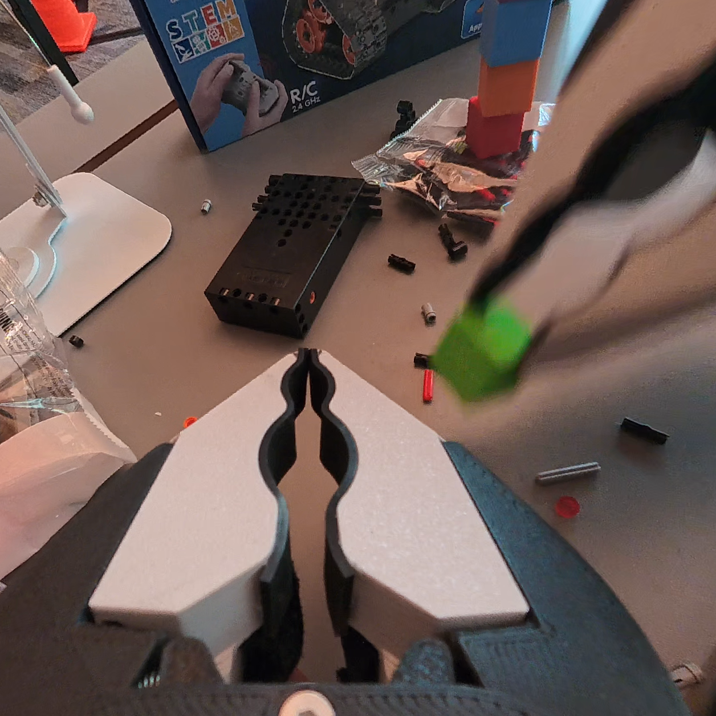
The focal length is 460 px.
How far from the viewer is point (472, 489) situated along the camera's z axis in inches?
3.31

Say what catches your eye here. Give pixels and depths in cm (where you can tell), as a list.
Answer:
- grey table (681, 389): 20.8 cm
- black perforated block (291, 253): 25.8 cm
- clear foil bag (444, 176)
- blue toy box (237, 4): 31.5 cm
- green cube (481, 351): 15.4 cm

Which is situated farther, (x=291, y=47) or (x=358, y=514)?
(x=291, y=47)

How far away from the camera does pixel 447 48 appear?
0.403 m

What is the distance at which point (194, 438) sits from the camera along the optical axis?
3.63 inches

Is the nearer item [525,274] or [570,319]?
[570,319]

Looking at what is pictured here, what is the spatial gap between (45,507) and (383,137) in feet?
1.043

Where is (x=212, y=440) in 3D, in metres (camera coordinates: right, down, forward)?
(-0.030, 0.018, 0.092)

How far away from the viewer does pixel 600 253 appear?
195 mm

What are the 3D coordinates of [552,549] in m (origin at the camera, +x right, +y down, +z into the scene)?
(0.031, 0.031, 0.074)

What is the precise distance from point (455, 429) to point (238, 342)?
0.129 m

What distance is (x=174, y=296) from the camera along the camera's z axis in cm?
28.8

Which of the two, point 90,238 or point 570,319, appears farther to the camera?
point 90,238

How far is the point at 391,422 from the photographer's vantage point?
0.102 meters

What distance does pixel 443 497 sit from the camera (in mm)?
82

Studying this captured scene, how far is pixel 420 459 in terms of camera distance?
0.299 feet

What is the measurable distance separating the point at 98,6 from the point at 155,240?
3792mm
